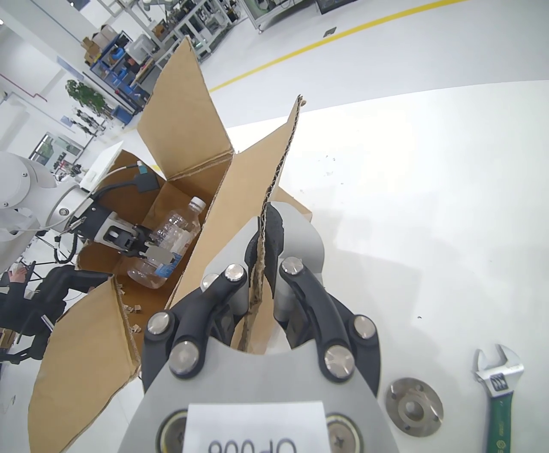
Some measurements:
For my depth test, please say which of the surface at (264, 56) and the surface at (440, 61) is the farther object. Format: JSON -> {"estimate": "surface at (264, 56)"}
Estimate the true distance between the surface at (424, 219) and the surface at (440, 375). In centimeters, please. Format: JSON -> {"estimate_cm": 18.8}
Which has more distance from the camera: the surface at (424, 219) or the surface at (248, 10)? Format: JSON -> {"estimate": "surface at (248, 10)"}
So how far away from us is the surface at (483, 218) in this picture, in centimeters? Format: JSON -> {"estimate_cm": 23.8}
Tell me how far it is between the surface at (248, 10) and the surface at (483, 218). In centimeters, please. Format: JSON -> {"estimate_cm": 401.6}
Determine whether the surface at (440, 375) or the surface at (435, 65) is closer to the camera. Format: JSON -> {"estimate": "surface at (440, 375)"}
